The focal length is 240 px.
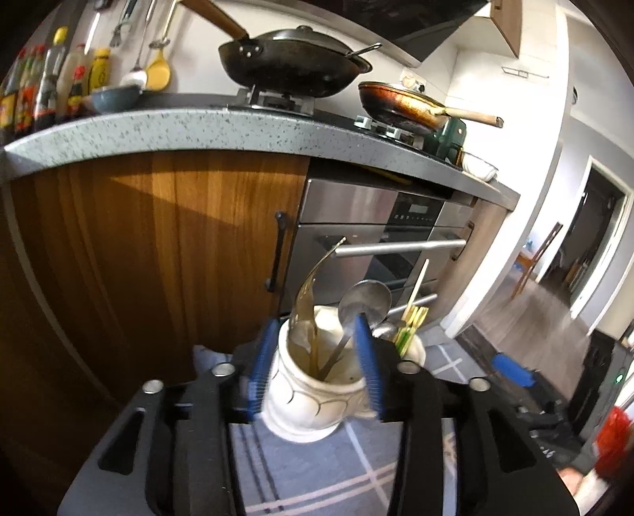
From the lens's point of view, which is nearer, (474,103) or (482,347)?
(474,103)

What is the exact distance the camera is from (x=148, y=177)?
232 mm

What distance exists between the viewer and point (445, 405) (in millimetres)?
63

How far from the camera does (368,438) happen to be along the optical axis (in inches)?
9.85

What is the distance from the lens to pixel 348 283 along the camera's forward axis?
55.1cm

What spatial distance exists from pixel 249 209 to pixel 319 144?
132mm

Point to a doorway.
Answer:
(594, 246)

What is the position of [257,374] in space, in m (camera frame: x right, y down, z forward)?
(-0.021, 0.039, 0.078)

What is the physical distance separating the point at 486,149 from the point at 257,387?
1321 mm

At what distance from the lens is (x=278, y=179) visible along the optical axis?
0.324 meters

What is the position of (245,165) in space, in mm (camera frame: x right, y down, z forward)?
(-92, -126, 290)

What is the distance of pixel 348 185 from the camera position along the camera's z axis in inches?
15.24

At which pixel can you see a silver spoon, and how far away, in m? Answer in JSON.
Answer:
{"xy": [363, 303], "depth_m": 0.189}

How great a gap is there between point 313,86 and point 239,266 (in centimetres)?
41.2

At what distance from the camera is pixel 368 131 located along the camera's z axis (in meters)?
0.470

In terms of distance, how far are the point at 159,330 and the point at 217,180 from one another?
29.2 centimetres

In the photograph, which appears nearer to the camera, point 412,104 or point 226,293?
point 226,293

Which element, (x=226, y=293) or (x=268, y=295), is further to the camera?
(x=268, y=295)

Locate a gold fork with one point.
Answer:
[307, 305]

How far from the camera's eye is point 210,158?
26.0 cm
